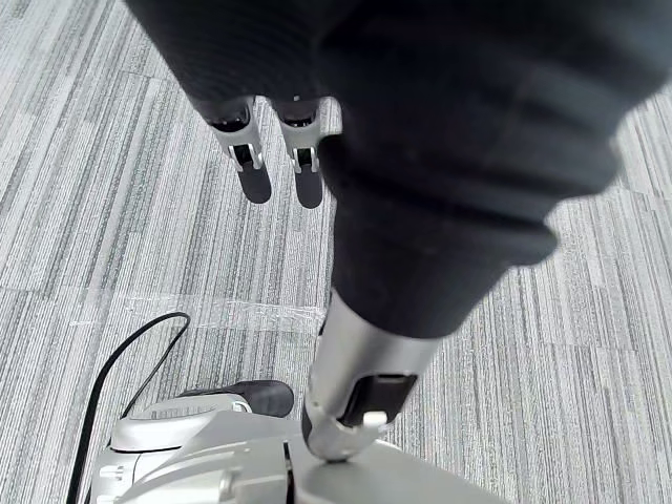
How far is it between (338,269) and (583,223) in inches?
42.01

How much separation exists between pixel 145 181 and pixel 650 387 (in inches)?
49.26

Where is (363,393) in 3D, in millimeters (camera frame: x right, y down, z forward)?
(4, 29, 69)

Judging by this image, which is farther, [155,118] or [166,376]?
[155,118]

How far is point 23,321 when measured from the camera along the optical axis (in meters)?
0.497

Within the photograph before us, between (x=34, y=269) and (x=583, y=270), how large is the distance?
1179mm

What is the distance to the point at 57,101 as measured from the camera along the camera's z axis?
1.938 ft

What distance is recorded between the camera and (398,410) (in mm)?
74

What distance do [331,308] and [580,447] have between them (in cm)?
89.9

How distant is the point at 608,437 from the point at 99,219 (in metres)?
1.140

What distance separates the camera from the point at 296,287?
613 millimetres

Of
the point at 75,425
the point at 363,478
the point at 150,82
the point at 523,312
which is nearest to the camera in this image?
the point at 363,478

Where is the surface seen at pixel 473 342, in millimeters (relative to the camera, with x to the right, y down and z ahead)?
(270, 175, 685)

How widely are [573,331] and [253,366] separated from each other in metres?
0.747

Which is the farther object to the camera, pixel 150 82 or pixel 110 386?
pixel 150 82

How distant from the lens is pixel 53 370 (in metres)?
0.493

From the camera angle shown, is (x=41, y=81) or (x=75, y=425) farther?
(x=41, y=81)

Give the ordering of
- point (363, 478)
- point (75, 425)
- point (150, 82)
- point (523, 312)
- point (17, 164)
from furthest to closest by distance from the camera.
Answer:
1. point (523, 312)
2. point (150, 82)
3. point (17, 164)
4. point (75, 425)
5. point (363, 478)

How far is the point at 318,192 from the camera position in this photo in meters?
0.181

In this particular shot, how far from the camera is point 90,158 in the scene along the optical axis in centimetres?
58.1

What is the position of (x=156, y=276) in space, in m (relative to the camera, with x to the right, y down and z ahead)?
(-0.332, 0.028, 0.558)

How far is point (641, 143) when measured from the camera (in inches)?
41.85

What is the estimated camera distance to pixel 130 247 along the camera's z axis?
1.838 feet
